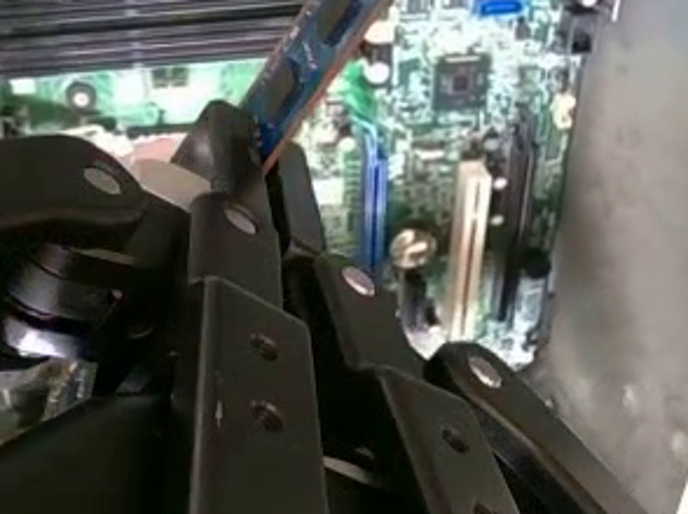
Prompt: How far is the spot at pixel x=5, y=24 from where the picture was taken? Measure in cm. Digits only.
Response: 31.1

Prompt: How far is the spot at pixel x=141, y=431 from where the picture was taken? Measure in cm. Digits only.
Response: 8.3

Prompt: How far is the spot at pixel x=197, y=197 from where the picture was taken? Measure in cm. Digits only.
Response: 12.3

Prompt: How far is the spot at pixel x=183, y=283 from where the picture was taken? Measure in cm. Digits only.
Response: 10.4

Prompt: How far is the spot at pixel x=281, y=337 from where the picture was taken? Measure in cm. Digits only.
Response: 9.6

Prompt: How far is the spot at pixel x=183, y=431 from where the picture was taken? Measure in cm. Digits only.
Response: 7.9

